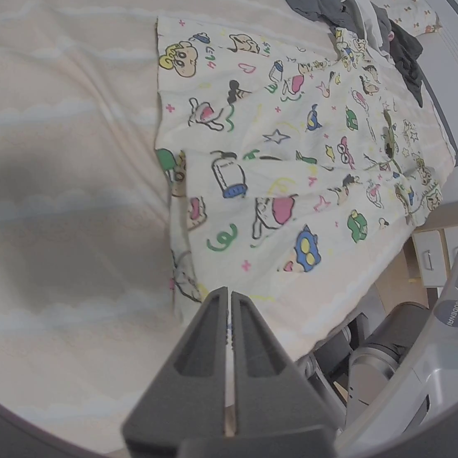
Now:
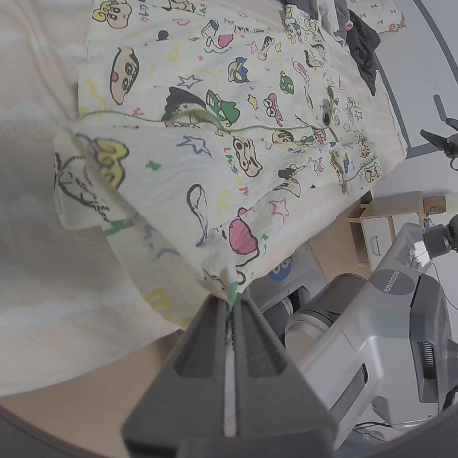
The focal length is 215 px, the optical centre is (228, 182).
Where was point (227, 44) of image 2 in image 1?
[299, 89]
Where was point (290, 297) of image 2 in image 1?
[349, 325]
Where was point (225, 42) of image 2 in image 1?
[297, 86]
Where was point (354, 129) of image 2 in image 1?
[411, 152]
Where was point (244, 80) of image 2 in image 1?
[316, 125]
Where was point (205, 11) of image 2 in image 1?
[269, 51]
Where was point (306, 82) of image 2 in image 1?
[366, 112]
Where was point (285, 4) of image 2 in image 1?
[333, 26]
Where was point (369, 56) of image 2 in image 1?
[413, 66]
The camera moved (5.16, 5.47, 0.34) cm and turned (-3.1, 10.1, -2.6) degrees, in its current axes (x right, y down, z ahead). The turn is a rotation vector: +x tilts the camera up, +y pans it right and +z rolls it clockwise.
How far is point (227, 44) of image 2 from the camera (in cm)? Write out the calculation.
Same point in image 1: (299, 89)
Lens distortion: too large to triangulate
Depth ≈ 26.4 cm
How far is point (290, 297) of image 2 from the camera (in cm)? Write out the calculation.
Same point in image 1: (349, 325)
Lens distortion: too large to triangulate
Depth ≈ 56.1 cm
